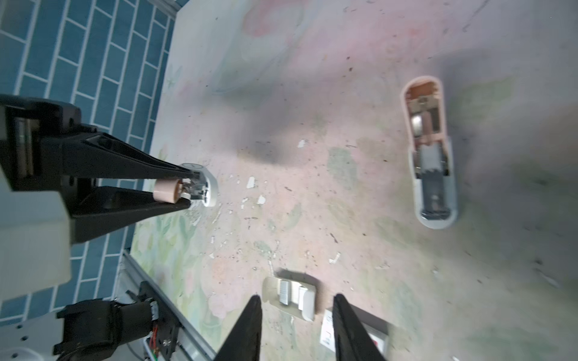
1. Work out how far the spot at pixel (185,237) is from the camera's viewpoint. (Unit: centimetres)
Depth: 41.1 cm.
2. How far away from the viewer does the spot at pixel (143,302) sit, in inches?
I'd estimate 16.3 in.
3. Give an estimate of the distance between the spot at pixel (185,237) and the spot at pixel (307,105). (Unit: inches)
Around 13.4 in, point to point.
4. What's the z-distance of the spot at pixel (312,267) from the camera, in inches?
Approximately 9.0 in.
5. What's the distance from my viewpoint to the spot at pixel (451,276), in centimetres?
I'd estimate 15.6 cm.
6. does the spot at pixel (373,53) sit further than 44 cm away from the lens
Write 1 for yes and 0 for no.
0
